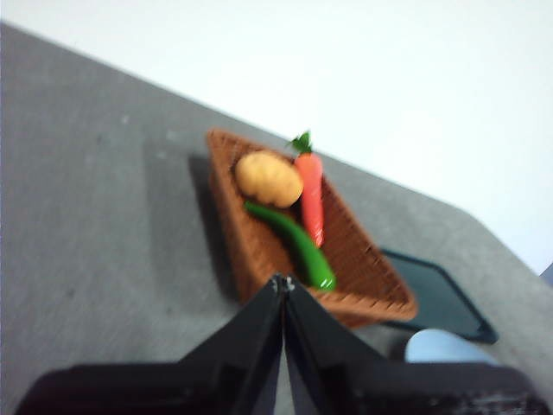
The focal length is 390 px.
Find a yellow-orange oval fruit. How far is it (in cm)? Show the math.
Location: (269, 179)
Opposite edges: (236, 162), (300, 194)
Span in the image = √((300 − 236)² + (194 − 162)²) = 72 px
True span ≈ 9.2 cm
Distance = focal length × true span / span in the image = 390 × 9.2 / 72 = 49.8 cm
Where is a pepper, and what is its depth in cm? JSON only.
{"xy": [294, 243], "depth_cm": 44.1}
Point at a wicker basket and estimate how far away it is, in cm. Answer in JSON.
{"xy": [251, 251], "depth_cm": 32.3}
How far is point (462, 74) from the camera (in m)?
0.891
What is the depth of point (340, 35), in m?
0.762
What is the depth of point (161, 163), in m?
0.494
